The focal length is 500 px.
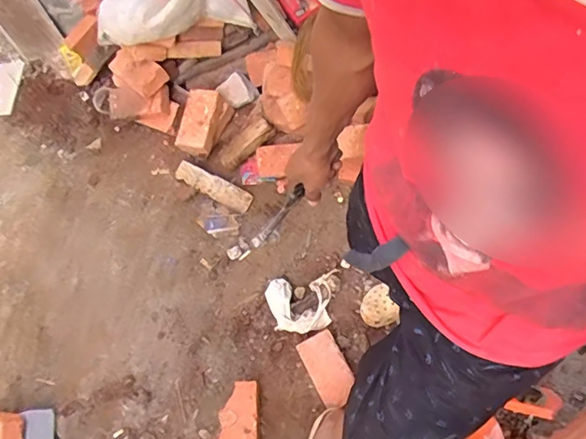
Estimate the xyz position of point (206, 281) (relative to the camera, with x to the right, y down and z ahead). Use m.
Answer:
(-0.242, 0.174, 1.411)

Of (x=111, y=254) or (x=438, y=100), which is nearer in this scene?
(x=438, y=100)

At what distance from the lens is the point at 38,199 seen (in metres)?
1.654

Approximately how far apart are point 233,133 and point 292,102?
0.635 feet

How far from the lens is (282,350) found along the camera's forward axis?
1287 millimetres

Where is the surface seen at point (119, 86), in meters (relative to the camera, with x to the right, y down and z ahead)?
(-0.499, -0.385, 1.474)

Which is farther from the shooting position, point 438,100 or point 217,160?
point 217,160

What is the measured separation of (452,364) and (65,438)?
1.158 metres

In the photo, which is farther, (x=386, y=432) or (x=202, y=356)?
(x=202, y=356)

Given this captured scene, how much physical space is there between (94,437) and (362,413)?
2.866 ft

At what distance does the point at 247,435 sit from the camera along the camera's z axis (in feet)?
3.863

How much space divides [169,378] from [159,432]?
127 mm

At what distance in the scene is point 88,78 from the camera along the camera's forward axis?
148.5 cm

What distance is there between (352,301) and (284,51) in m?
0.724

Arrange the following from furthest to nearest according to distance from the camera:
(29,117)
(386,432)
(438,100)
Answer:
(29,117) → (386,432) → (438,100)

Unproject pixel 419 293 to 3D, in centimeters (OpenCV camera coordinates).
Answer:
(14.8, 8.7, 57.1)

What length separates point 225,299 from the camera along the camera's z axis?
1.382 meters

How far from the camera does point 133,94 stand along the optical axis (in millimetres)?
1502

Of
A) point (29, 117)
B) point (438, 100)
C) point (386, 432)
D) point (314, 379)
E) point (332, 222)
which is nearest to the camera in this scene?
point (438, 100)

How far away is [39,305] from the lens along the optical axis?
146.8cm

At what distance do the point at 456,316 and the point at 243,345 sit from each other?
860mm

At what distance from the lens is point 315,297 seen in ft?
4.358

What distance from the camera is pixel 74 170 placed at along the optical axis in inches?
66.80
